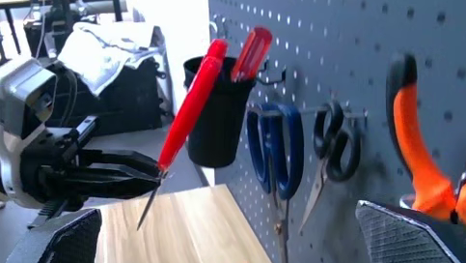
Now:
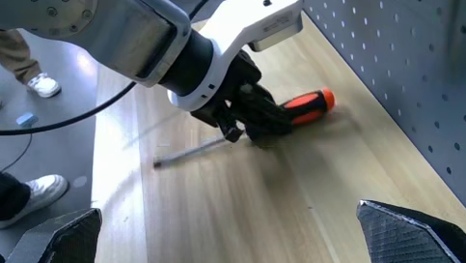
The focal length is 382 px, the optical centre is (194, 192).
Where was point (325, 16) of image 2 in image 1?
[249, 211]
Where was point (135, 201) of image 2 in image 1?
out of view
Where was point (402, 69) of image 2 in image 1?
out of view
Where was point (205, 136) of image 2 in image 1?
out of view
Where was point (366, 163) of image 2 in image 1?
out of view
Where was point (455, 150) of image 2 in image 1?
out of view
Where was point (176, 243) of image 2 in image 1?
out of view
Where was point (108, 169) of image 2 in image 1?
out of view
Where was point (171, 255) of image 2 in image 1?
out of view
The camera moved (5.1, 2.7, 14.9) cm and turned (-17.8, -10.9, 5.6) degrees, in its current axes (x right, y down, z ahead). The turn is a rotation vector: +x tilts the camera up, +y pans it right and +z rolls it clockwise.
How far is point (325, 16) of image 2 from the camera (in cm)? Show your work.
Same point in image 1: (249, 211)
Lens distortion: small
With the camera's turn undone = (249, 211) rotated by (17.8, 10.9, -5.6) degrees = (326, 78)
Shift in y = 78 - 16 = 62 px
Pixels from centre = 78 - 192 = -114 px
Depth = (focal length * move down - pixels from centre * move ahead) / shift = (382 * 2.7 - (-114) * 14.9) / 62 = (1031.4 - (-1698.6)) / 62 = 2730 / 62 = 44.0 cm
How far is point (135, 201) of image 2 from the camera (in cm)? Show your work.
Same point in image 1: out of view, so can't triangulate
Depth by eye ≈ 35.5 cm
